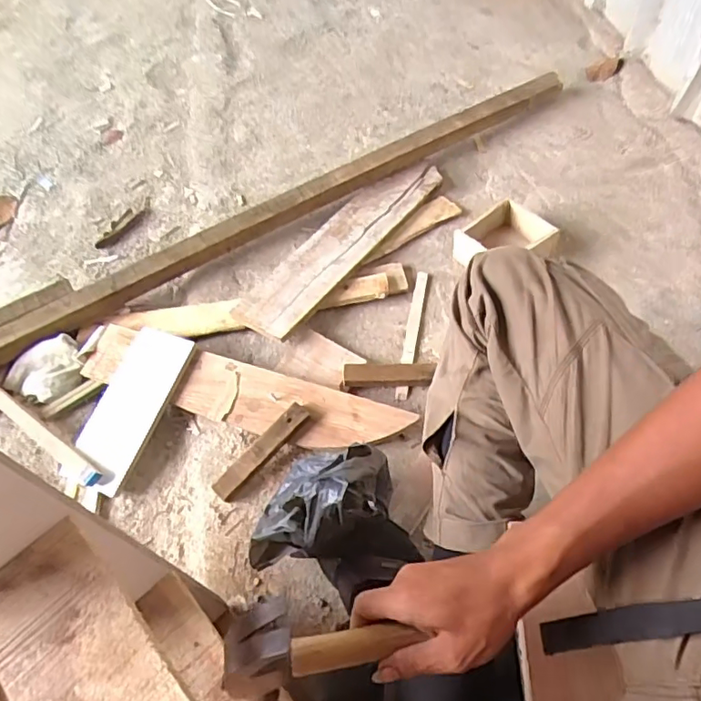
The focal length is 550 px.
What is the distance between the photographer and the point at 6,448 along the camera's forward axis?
89.7cm

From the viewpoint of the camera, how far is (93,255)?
1.14m

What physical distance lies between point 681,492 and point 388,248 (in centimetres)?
74.1

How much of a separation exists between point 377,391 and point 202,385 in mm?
278

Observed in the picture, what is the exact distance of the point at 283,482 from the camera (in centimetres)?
78.2

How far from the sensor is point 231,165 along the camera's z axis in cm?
125.7

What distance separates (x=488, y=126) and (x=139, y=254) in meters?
0.79

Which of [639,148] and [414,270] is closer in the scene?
[414,270]

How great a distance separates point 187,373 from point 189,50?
114.3 cm

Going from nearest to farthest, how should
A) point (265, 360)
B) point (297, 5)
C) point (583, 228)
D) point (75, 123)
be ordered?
1. point (265, 360)
2. point (583, 228)
3. point (75, 123)
4. point (297, 5)

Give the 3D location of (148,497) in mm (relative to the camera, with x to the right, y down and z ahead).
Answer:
(-304, 222, 837)

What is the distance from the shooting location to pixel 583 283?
57.6 cm

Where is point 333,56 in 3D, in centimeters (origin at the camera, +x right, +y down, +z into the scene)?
(-4.5, -78.7, 148.6)

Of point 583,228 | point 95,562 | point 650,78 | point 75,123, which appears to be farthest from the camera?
point 75,123

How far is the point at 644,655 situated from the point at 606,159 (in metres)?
1.03

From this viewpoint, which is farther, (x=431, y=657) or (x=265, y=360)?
(x=265, y=360)

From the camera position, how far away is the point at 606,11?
4.484 ft

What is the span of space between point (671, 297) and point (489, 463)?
586 millimetres

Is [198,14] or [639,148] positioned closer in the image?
[639,148]

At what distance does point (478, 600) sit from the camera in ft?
1.27

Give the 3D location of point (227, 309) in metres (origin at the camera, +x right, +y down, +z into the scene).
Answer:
(-0.218, -0.073, 0.981)

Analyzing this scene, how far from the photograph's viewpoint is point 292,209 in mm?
1083

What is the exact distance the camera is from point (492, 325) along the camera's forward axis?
573 mm
